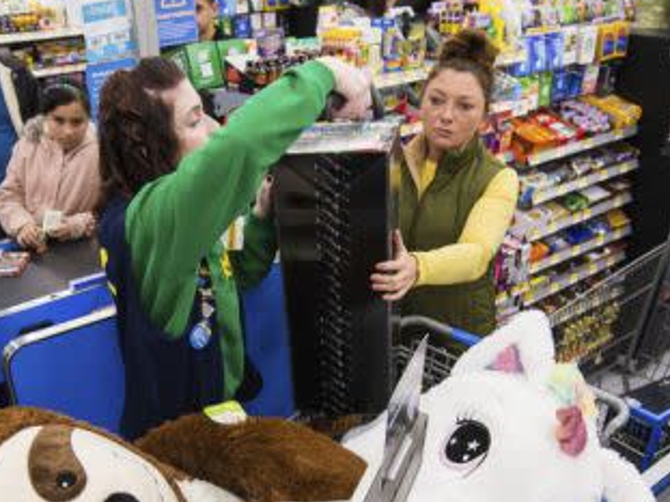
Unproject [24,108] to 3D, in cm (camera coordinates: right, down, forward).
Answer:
(-162, -71, 418)

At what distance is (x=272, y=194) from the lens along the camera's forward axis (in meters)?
2.06

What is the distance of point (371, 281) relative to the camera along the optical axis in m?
1.75

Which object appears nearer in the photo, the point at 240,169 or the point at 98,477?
the point at 98,477

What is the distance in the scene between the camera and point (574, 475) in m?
1.24

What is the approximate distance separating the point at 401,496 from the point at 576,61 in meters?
3.57

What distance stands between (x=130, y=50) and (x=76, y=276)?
3.11ft

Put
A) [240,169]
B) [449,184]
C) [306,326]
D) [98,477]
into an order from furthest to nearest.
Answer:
[449,184]
[306,326]
[240,169]
[98,477]

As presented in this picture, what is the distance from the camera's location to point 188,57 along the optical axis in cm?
403

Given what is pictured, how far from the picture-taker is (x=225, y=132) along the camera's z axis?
1622 mm

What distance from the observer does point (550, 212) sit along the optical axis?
415cm

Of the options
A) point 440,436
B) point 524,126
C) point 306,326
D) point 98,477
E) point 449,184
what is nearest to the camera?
point 98,477

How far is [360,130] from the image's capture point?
5.55ft

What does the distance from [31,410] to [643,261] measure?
2.15m

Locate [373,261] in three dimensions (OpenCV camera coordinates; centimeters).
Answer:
(9, 3, 173)

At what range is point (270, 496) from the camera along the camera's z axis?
132 centimetres

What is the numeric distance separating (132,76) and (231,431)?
1001 millimetres

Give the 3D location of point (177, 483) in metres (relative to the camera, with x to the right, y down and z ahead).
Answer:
(-0.28, 0.41, 1.31)

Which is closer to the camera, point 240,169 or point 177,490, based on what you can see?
point 177,490

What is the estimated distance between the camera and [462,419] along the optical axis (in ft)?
4.25

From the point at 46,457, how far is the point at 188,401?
0.96 metres

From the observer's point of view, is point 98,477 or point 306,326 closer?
point 98,477

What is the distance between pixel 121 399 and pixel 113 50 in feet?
4.75
